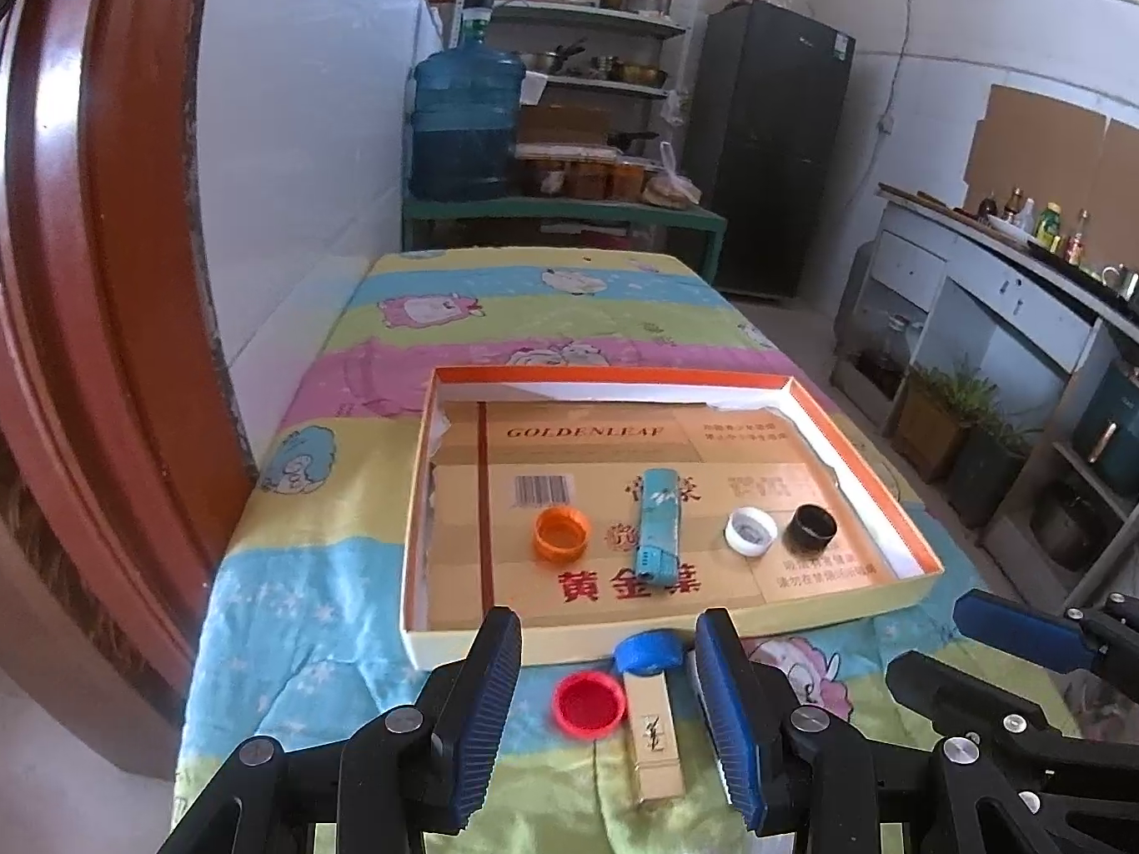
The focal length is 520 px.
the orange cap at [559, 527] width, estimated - 30 mm
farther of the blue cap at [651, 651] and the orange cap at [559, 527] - the orange cap
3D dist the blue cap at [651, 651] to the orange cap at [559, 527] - 98 mm
